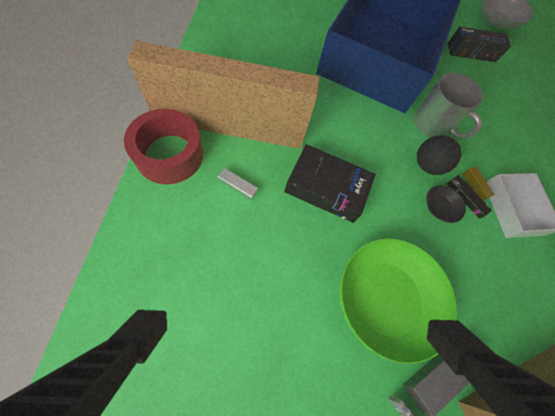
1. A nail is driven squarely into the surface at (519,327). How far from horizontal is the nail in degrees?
90°
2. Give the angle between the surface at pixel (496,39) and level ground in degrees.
1°
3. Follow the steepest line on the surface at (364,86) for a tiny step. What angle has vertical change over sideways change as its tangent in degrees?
90°
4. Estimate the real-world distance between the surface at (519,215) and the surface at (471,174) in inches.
4 inches
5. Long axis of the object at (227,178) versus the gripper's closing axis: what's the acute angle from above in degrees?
30°
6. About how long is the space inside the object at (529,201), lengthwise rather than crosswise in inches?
4 inches
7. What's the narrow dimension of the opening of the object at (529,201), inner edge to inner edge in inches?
3 inches
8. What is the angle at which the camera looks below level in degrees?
67°
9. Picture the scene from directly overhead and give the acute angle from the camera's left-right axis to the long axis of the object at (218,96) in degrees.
9°
